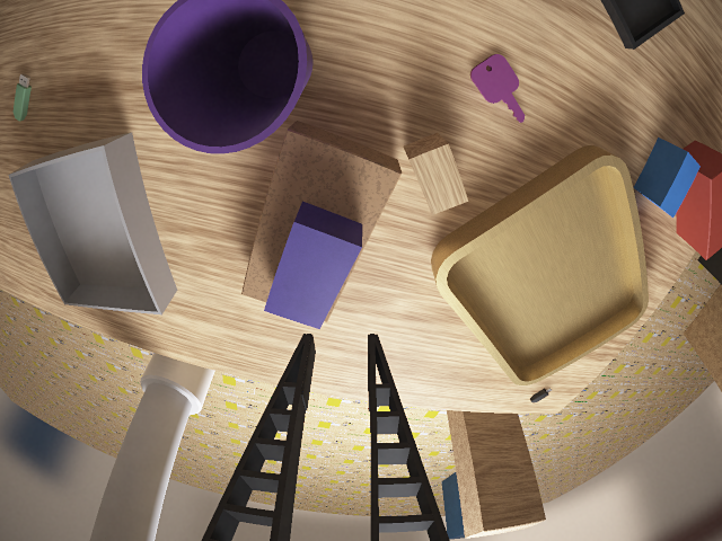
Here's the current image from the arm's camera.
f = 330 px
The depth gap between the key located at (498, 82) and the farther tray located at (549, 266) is 8.0 cm.
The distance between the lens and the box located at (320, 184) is 18.4 cm.
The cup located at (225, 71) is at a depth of 15.0 cm.
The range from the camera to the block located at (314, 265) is 18.4 cm.
